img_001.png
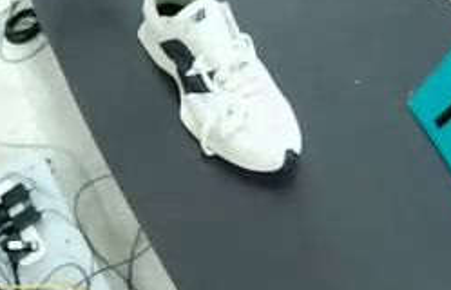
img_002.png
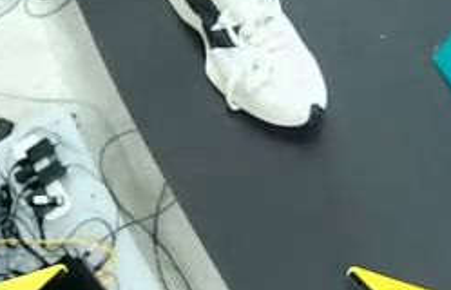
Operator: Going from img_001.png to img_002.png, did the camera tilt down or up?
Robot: down
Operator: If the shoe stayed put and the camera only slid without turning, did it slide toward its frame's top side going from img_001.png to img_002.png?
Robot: no
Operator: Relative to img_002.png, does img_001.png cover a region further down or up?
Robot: up
